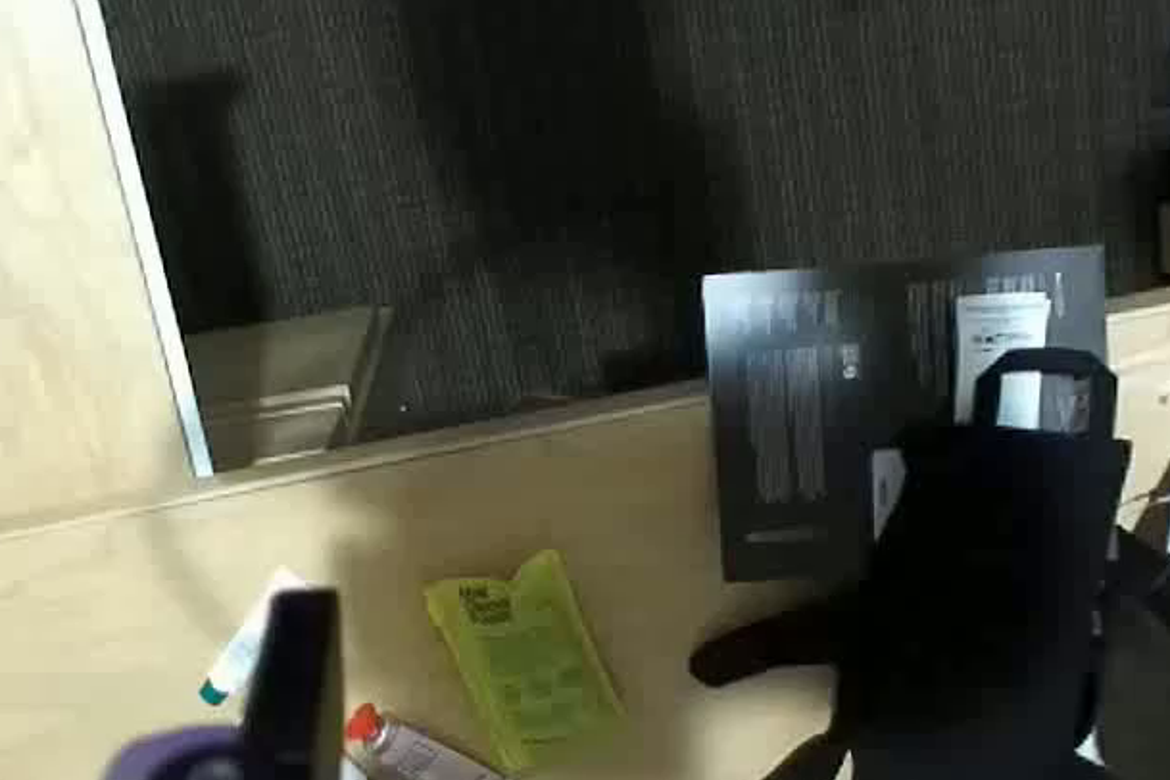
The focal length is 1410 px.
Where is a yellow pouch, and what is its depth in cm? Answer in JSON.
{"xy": [513, 631], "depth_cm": 60.6}
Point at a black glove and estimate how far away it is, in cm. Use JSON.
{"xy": [959, 644], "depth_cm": 54.9}
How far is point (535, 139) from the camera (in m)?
1.325
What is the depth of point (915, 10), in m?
1.273
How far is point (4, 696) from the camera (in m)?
0.628
